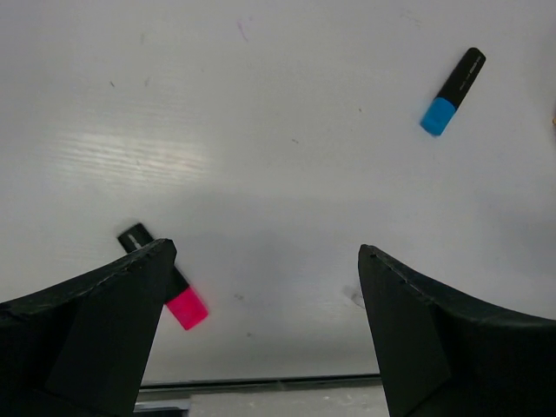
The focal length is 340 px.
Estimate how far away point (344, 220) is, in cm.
35.1
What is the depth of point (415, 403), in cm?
8.7
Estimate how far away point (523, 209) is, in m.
0.410
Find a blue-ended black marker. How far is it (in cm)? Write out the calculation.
Position in the image: (440, 112)
Edge pixels: (428, 131), (479, 51)
Apparent size = sqrt((479 - 428)**2 + (131 - 51)**2) = 95 px
True size ~ 10.6 cm
Depth = focal length * true size / apparent size = 340 * 10.6 / 95 = 37.9 cm
